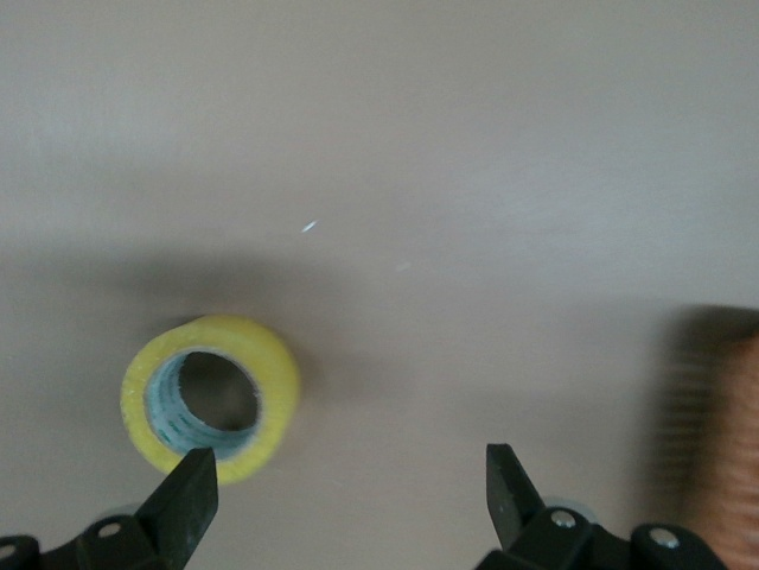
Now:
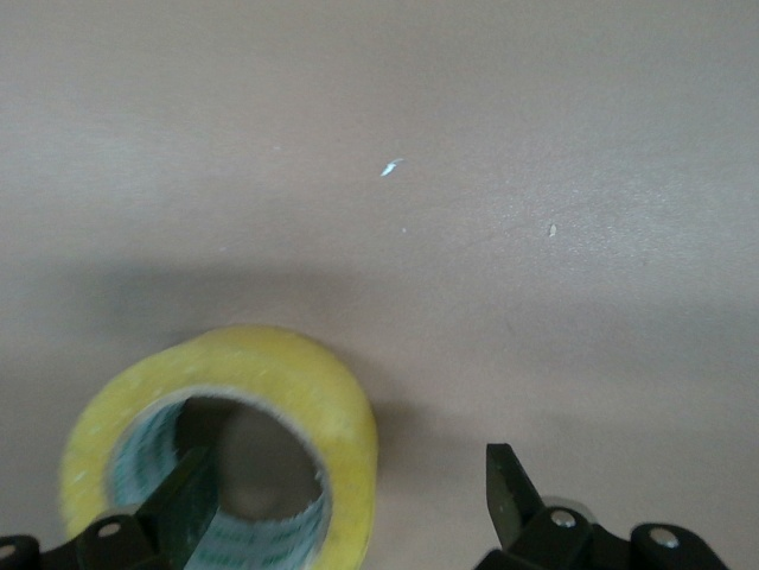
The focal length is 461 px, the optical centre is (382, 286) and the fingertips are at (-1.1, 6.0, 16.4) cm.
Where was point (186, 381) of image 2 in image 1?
[190, 343]
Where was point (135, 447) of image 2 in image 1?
[160, 379]
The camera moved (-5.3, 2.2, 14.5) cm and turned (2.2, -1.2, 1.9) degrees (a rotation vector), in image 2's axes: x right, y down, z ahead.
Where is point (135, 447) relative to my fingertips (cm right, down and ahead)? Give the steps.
In image 1: (160, 379)
Lens distortion: small
Corrected for the turn = (160, 379) rotated by (-2.2, 1.2, -1.9) degrees = (173, 404)
Parallax in y = 404 - 447 = -43 px
Pixels from centre = 404 - 286 = 118 px
Depth = (focal length * move down - pixels from centre * move ahead) / parallax = (461 * 2.2 - 118 * 14.5) / (-43) = (1014.2 - 1711) / (-43) = -696.8 / (-43) = 16.2 cm
Right of the camera = (x - centre x) * depth / focal length = (135 - 382) * 16.2 / 461 = -8.7 cm
Down from the camera = (y - centre y) * depth / focal length = (447 - 286) * 16.2 / 461 = 5.7 cm
From the fingertips = (right, down, depth) - fingertips = (-8.7, 5.7, 16.2) - (-1.1, 6.0, 16.4) = (-7.6, -0.3, -0.2) cm
If I closed now, would that point be between the fingertips? no
